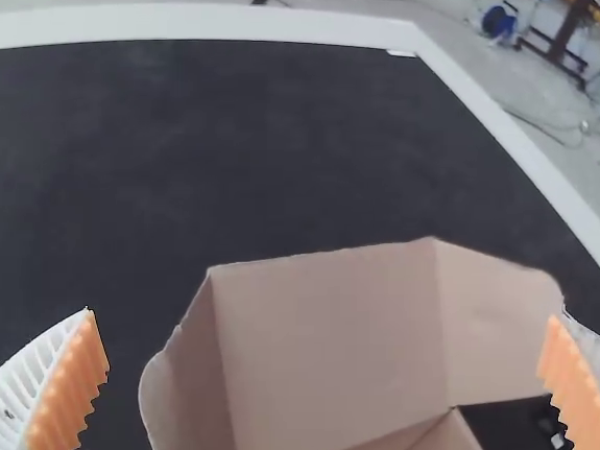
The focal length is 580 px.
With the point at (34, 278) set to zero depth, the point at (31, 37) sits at 11.7 in.
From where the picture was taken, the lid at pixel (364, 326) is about 13.8 in away.
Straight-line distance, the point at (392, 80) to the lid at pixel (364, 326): 27.2 in.
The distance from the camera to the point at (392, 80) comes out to 37.7 in.
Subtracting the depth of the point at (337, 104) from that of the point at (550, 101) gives 103.3 in.
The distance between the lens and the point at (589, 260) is 29.2 in.
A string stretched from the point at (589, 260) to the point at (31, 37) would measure 35.9 in.
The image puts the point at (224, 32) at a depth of 36.2 in.
